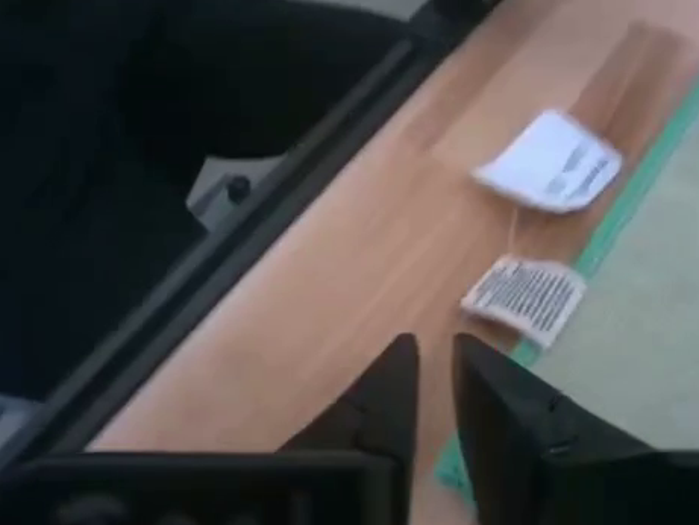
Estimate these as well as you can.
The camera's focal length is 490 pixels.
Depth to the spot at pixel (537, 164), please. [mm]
175 mm
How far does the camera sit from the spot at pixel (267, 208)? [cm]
17.8 cm
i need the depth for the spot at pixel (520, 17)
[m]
0.212 m
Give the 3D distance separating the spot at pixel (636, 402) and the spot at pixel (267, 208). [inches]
5.2 in
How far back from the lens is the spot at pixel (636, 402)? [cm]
13.4 cm
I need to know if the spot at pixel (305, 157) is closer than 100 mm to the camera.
No
